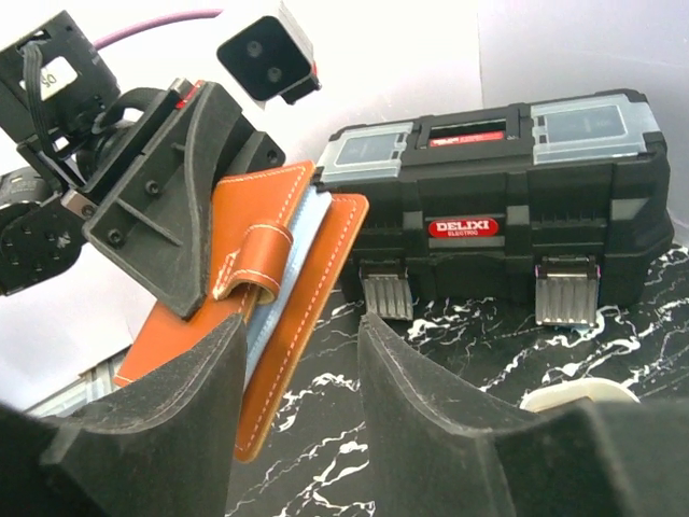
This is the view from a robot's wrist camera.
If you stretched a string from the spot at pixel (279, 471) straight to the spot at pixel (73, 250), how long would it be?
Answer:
37.2 centimetres
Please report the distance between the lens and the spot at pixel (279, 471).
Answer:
53.9 centimetres
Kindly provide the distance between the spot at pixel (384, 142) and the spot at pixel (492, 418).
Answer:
60.1 centimetres
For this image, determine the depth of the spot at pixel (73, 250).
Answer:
28.7 centimetres
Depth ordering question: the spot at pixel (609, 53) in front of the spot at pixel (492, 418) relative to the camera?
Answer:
No
